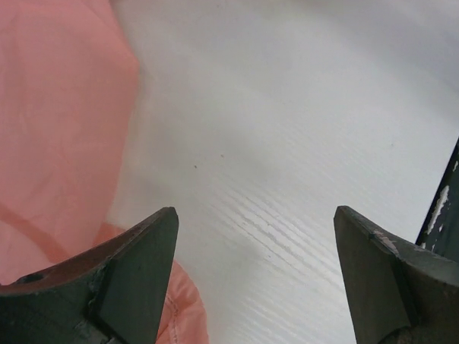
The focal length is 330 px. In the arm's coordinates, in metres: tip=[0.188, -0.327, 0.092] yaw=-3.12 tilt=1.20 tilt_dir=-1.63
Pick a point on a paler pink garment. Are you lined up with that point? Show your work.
Paler pink garment: pixel (36, 67)
Spot straight below the gripper: (233, 235)
Offset right in the picture ≈ -0.110 m
Offset up in the picture ≈ 0.075 m
Picture right, in the arm's axes = (cos(yaw), sin(yaw)) = (cos(-3.12), sin(-3.12)) = (-1.000, -0.022)
Picture up, in the arm's axes = (-sin(yaw), cos(yaw)) = (0.022, -1.000)
Move = offset right × picture right + offset up × picture up = -0.110 × (-1.000, -0.022) + 0.075 × (0.022, -1.000) = (0.112, -0.073) m
Target = tip + move = (0.188, -0.327) + (0.112, -0.073) = (0.300, -0.400) m
Length of the move = √(0.112² + (-0.073)²) = 0.134 m
Lined up (within 0.02 m)? 0.134 ≥ 0.02, so no
